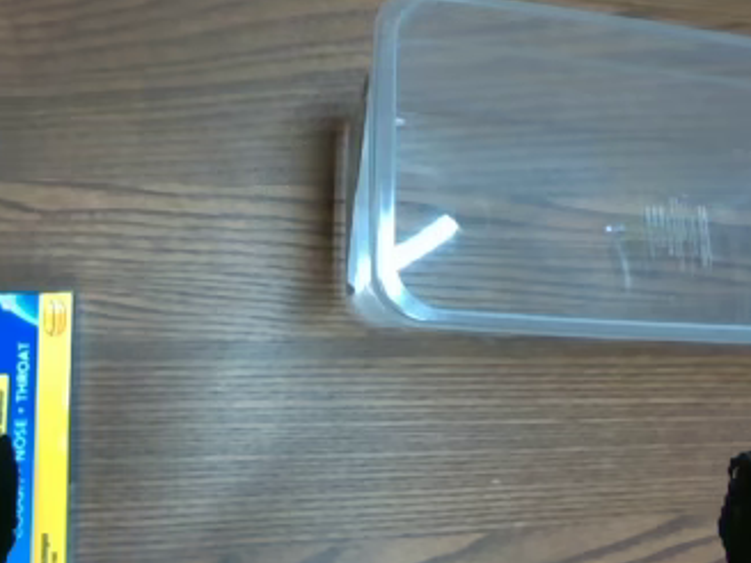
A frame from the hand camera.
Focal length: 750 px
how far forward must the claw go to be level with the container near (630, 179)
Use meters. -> Close to 0.308m.
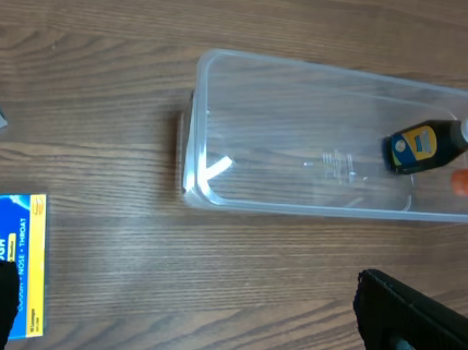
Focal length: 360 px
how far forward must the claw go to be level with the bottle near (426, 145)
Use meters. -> Close to 0.273m.
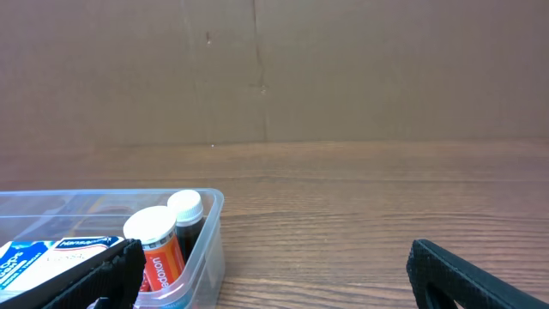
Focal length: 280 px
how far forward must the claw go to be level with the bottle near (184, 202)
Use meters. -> Close to 0.139m.
